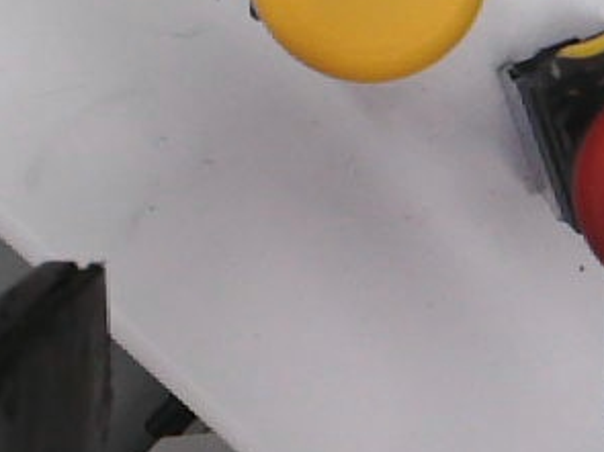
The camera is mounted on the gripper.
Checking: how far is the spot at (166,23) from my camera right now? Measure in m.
0.227
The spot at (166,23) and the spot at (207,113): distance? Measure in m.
0.023
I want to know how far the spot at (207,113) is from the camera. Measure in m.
0.232
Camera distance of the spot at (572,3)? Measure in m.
0.224
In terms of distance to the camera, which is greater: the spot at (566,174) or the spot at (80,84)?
spot at (80,84)
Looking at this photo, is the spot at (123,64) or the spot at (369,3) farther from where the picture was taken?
spot at (123,64)
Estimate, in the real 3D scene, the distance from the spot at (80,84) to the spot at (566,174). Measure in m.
0.110
